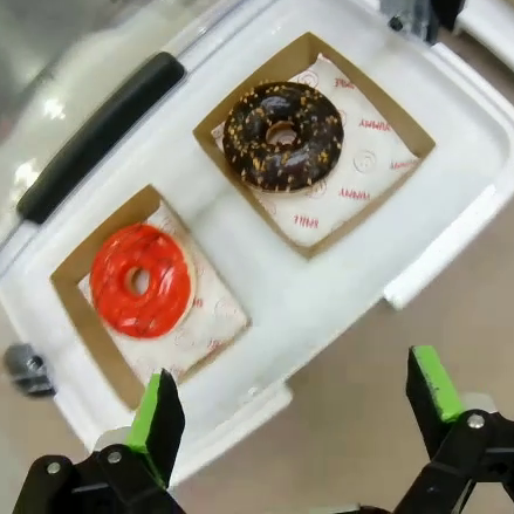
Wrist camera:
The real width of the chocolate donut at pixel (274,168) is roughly 9 centimeters.
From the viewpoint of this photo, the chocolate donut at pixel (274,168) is 30 centimeters away.
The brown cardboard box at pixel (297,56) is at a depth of 32 centimeters.
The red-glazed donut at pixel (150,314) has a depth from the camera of 32 centimeters.
